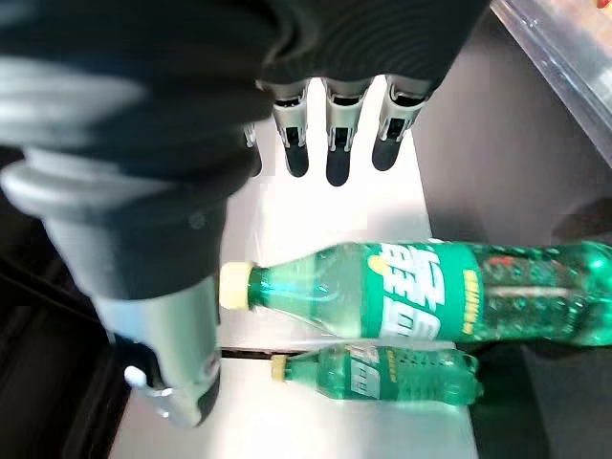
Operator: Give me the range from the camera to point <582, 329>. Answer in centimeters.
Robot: Looks like 17.2cm.
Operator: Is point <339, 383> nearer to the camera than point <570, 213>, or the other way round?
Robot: The nearer one is point <570, 213>.
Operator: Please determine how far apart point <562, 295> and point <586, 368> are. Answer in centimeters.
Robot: The distance is about 9.3cm.
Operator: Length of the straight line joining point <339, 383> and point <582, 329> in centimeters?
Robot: About 22.6cm, straight-line.
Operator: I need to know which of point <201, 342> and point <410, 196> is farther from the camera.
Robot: I think point <410, 196>.
